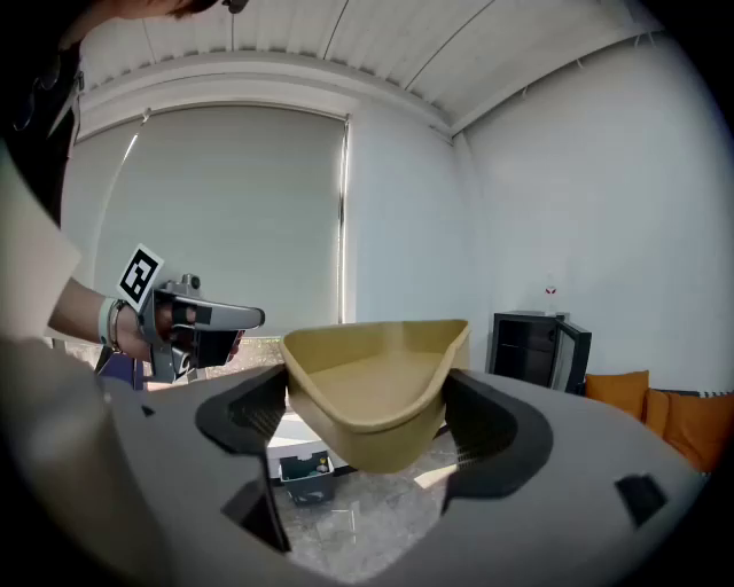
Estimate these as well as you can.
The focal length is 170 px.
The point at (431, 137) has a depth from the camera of 123.6 cm.
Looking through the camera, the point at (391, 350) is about 15.3 cm away.
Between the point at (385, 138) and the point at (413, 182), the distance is 40.2 cm.
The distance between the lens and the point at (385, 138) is 101.4 cm.
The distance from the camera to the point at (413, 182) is 108.1 cm.
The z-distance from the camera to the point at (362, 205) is 91.0 cm.
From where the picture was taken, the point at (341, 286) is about 105.1 cm away.
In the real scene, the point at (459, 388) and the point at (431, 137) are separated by 195.0 cm, point to point.
